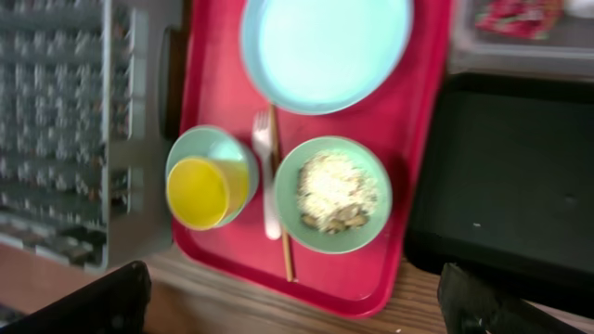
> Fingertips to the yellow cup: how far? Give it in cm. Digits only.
23.9
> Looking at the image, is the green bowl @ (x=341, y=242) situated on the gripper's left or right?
right
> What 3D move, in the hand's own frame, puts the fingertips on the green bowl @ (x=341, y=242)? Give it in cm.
right by 5.0 / down by 14.1 / forward by 19.3
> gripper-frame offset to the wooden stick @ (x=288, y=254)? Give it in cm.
left by 0.9 / down by 18.3 / forward by 22.2
